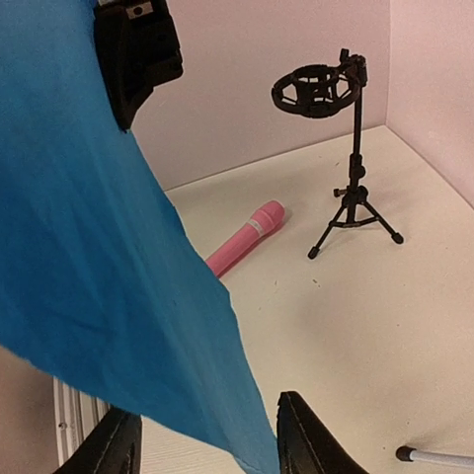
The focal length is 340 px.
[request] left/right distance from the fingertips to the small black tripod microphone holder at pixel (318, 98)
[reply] 4.6 inches right
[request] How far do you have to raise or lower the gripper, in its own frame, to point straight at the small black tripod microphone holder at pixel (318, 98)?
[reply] 3.0 inches up
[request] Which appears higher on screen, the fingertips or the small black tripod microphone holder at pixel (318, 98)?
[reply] the small black tripod microphone holder at pixel (318, 98)
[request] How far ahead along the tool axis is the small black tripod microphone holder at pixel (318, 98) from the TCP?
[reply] 11.5 inches
